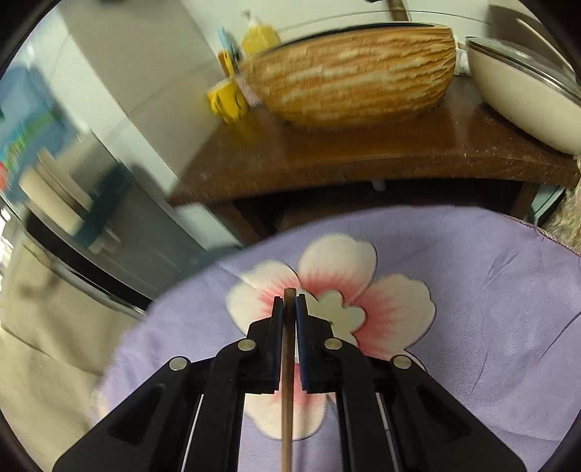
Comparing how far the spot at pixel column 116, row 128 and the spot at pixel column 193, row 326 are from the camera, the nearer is the spot at pixel column 193, row 326.
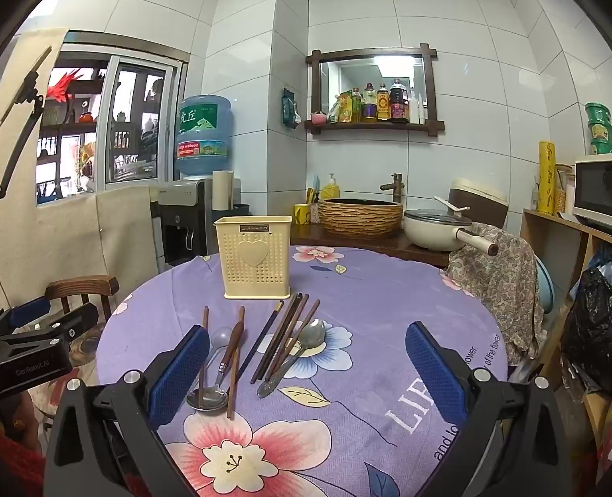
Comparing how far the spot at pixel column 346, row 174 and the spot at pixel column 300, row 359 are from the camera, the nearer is the spot at pixel column 300, row 359.
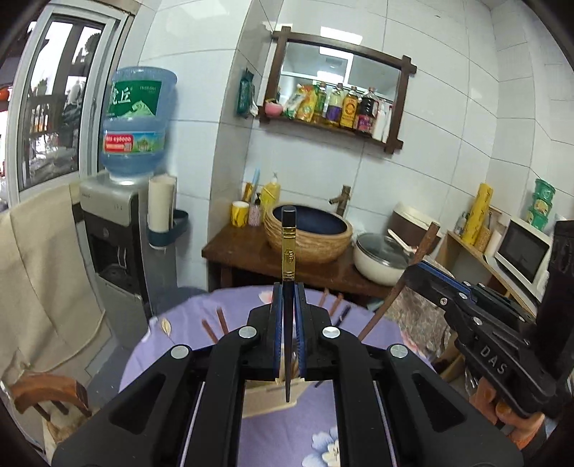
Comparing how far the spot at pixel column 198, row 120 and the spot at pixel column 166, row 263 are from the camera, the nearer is the spot at pixel column 198, row 120.
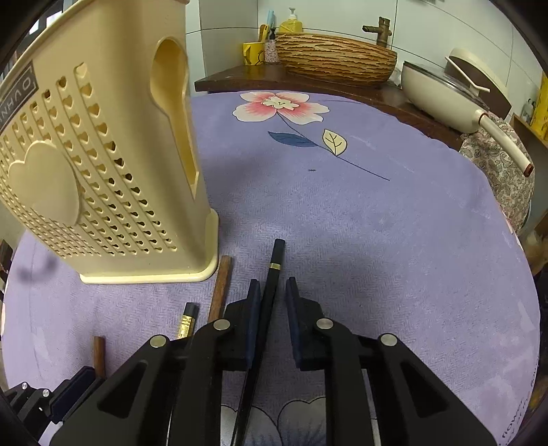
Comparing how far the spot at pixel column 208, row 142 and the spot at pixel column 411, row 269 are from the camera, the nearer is the spot at pixel column 411, row 269.
